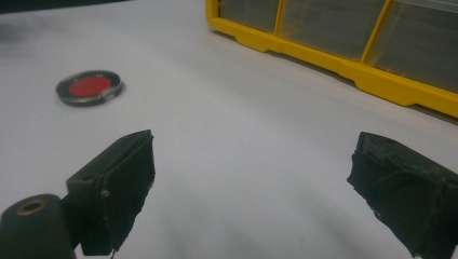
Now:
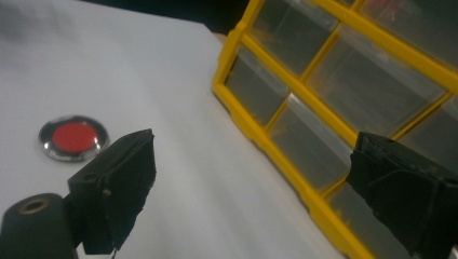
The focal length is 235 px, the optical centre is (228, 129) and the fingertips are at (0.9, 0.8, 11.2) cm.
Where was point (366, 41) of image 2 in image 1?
out of view
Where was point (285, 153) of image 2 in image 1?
[306, 43]
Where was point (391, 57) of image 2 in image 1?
out of view
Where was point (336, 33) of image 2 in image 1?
out of view
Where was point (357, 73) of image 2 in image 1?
out of view
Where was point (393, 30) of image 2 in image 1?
out of view
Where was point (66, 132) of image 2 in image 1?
[80, 84]
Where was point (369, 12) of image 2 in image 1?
out of view
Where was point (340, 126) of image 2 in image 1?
out of view
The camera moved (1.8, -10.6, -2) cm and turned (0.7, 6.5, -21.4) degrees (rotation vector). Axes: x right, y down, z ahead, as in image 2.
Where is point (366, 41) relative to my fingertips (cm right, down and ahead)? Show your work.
In image 1: out of view, so can't triangulate
Depth ≈ 23.9 cm
Right of the camera ≈ 14.2 cm
Down from the camera ≈ -9.1 cm
From the fingertips = (right, down, depth) - fingertips = (14.2, -9.1, 23.9) - (0.9, 0.8, 11.2) = (13.3, -9.9, 12.7) cm
Between the fingers? no
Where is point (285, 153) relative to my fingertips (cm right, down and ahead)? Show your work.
In image 1: (306, 43)
Lens distortion: small
With the camera's turn undone = (306, 43) rotated by (-0.7, -6.5, 21.4) degrees = (302, 77)
Shift in y = 77 - 153 = -76 px
Pixels from centre = 77 - 129 = -52 px
Depth = (focal length * move down - pixels from centre * move ahead) / shift = (235 * (-10.6) - (-52) * (-2)) / (-76) = (-2491 - 104) / (-76) = -2595 / (-76) = 34.1 cm
Right of the camera = (x - centre x) * depth / focal length = (285 - 228) * 34.1 / 235 = 8.3 cm
Down from the camera = (y - centre y) * depth / focal length = (153 - 129) * 34.1 / 235 = 3.5 cm
From the fingertips = (right, down, depth) - fingertips = (8.3, 3.5, 34.1) - (0.9, 0.8, 11.2) = (7.4, 2.7, 22.9) cm
Between the fingers? no
